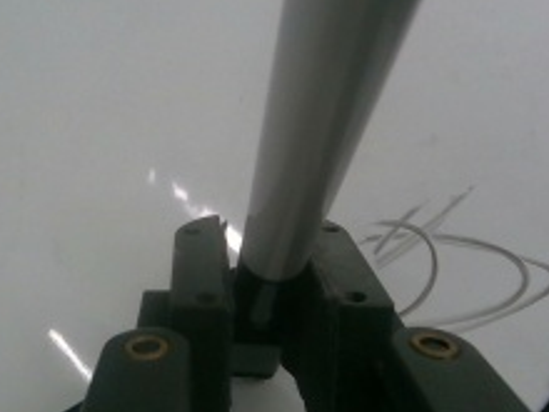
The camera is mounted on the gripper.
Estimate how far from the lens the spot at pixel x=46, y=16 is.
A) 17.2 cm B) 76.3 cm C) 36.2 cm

A

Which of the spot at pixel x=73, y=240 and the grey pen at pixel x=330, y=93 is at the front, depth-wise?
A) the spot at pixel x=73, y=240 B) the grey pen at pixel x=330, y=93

B

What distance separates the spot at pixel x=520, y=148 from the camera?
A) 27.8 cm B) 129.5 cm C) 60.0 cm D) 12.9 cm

D

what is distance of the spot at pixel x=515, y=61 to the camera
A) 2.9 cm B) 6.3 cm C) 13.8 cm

C

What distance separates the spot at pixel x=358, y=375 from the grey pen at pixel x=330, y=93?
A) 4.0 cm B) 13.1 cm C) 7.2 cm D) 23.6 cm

A

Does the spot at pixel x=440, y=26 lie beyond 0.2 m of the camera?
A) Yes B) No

B

